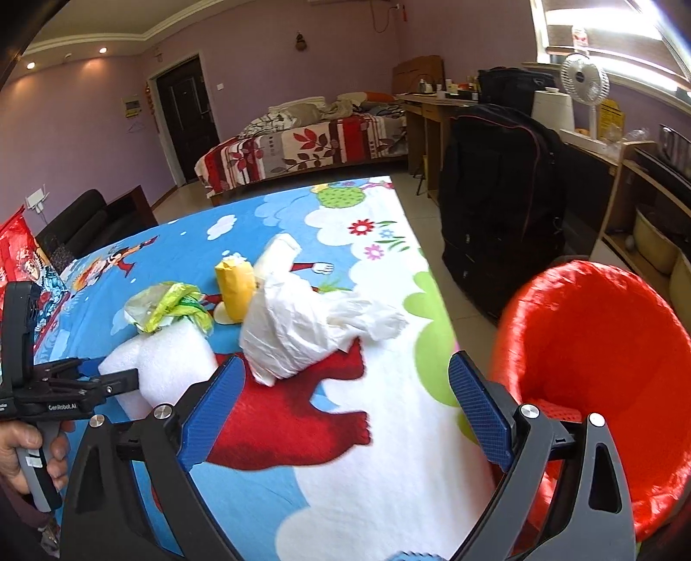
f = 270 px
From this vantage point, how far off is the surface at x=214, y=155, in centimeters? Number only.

194.4

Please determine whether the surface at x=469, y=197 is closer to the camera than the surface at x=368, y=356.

no

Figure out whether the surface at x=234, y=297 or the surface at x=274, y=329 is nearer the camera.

surface at x=274, y=329

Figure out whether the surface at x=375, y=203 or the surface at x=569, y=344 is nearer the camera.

surface at x=569, y=344

